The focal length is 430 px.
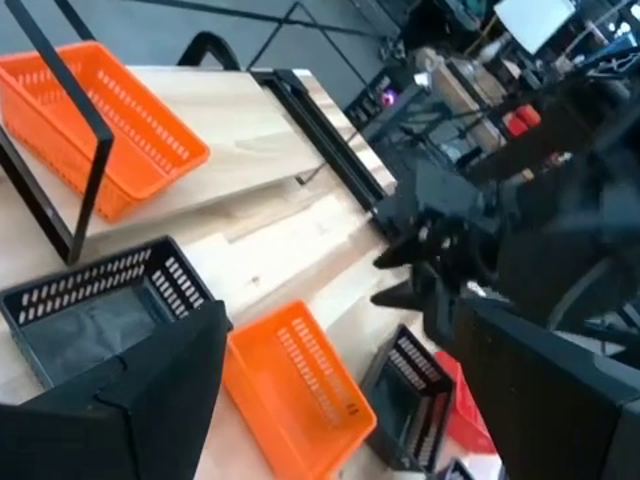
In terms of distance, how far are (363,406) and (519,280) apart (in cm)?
25.5

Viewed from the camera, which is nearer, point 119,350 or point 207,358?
point 207,358

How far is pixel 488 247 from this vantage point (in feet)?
1.04

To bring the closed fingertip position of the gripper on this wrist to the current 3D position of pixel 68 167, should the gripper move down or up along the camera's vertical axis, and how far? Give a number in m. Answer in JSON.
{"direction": "up", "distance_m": 0.080}

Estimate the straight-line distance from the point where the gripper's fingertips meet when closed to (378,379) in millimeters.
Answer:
491

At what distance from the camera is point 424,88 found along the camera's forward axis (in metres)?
2.02

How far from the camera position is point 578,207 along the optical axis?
0.826 feet

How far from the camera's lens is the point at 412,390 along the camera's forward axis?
0.60 meters

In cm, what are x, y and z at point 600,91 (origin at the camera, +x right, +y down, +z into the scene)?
(27.6, -14.6, 43.6)

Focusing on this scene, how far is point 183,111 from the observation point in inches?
21.03

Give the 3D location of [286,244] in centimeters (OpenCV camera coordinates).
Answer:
(-4.7, 0.7, 59.6)

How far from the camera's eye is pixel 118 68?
411 mm

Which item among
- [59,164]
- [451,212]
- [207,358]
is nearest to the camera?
[207,358]

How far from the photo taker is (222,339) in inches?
3.83

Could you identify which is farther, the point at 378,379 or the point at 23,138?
the point at 378,379

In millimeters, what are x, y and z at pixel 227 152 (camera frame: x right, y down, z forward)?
(-119, -111, 548)

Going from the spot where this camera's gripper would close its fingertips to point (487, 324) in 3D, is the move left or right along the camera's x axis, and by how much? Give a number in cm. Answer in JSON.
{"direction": "right", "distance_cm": 2.9}

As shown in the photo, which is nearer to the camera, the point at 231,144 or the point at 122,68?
the point at 122,68

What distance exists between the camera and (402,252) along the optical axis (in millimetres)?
411

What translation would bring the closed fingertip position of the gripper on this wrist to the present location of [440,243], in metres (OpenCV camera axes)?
(0.087, -0.018, 0.225)

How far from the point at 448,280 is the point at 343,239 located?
371 mm

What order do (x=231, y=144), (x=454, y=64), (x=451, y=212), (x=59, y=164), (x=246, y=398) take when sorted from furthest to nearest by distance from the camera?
(x=454, y=64) > (x=231, y=144) > (x=246, y=398) > (x=59, y=164) > (x=451, y=212)

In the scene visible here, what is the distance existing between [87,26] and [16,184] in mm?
1864

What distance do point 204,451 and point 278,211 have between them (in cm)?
34.3

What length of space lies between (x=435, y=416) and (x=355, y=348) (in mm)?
132

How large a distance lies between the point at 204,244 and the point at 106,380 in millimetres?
450

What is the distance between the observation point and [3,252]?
35.0 centimetres
